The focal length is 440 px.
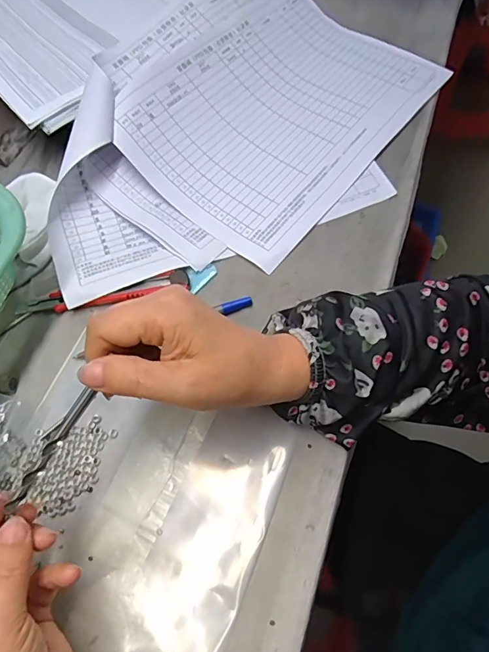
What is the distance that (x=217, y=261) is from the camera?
375 millimetres

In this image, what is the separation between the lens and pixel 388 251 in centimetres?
37.5

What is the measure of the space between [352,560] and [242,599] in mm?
189

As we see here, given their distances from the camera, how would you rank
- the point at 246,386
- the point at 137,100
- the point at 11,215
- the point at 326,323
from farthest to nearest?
the point at 137,100, the point at 11,215, the point at 326,323, the point at 246,386

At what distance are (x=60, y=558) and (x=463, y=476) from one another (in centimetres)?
34.5

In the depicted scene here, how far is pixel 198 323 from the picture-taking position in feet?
0.75

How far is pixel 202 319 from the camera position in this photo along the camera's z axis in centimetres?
23.1

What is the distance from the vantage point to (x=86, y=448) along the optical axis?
1.027ft

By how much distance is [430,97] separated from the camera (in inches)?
17.58

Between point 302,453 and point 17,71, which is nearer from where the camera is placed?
point 302,453

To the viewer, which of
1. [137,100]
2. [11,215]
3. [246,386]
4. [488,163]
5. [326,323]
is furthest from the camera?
[488,163]

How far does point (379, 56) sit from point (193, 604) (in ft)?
1.72

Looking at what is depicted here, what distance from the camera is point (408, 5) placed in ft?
1.68

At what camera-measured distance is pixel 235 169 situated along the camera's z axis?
1.360ft

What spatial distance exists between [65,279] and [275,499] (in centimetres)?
23.7

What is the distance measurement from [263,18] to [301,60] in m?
0.06

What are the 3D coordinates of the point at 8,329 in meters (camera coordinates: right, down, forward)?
(-0.191, 0.003, 0.358)

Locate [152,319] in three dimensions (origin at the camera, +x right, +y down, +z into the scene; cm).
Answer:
(-4.6, -0.3, 22.2)

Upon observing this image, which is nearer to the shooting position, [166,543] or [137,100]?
[166,543]

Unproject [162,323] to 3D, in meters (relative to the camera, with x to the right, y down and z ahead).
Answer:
(-0.041, -0.001, 0.223)

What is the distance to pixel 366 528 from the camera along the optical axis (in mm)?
408

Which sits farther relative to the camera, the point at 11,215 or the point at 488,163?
the point at 488,163

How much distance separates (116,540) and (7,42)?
0.49 metres
